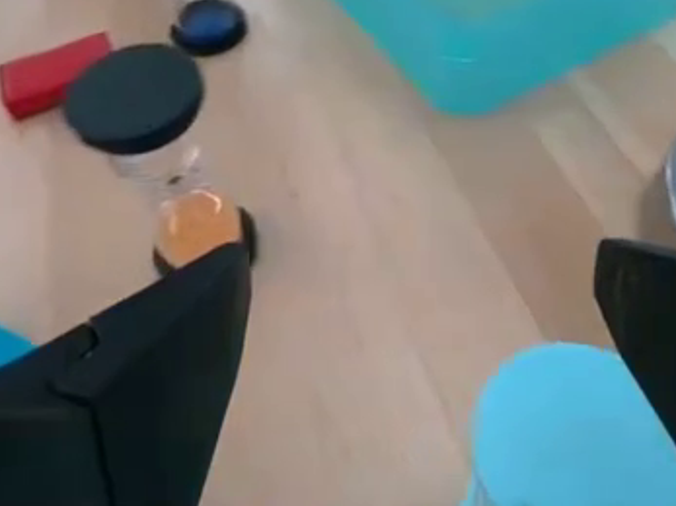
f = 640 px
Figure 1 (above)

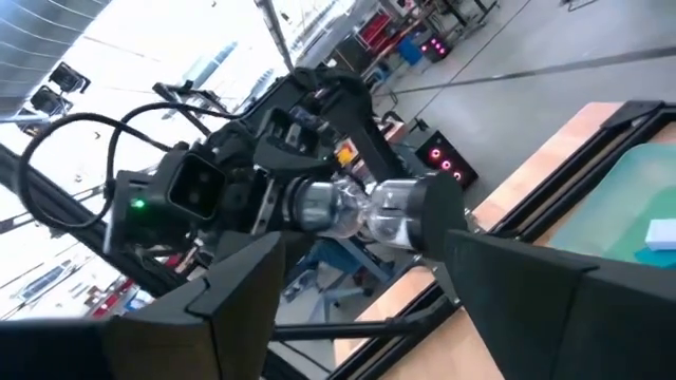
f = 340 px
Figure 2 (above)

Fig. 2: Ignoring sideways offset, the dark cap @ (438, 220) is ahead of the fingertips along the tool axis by 5.3 cm.
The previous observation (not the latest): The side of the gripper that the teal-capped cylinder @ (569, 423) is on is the right.
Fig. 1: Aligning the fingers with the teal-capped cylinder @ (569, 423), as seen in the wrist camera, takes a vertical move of 4.2 cm down.
